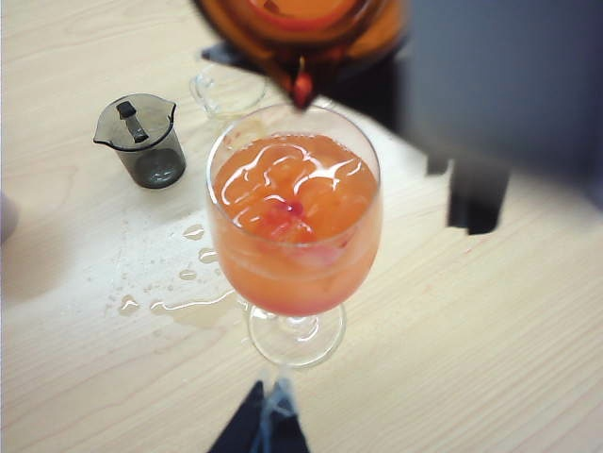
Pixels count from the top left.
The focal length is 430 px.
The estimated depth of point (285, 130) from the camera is 19 cm.
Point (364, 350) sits 32 cm from the camera.
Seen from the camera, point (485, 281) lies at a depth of 35 cm.
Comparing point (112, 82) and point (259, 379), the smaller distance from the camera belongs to point (259, 379).
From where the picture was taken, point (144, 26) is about 48 cm away.
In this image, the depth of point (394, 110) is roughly 12 cm.
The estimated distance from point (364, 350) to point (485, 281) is 12 cm.
